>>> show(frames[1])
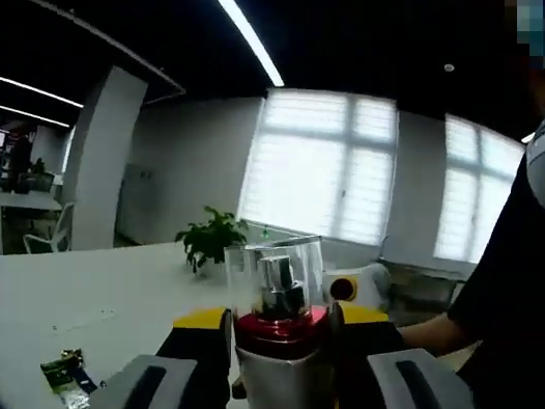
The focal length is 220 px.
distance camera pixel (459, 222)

6.4 ft

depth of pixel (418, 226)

7.0 ft

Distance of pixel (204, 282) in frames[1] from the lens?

3.2 ft

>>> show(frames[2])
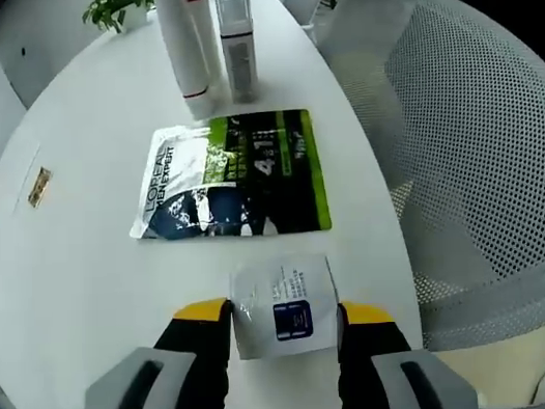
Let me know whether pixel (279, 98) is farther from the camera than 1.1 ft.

No

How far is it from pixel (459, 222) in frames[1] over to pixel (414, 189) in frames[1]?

2.5 ft

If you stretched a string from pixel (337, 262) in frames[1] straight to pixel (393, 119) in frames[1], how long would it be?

6.1 ft

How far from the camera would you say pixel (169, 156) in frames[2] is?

0.6 ft

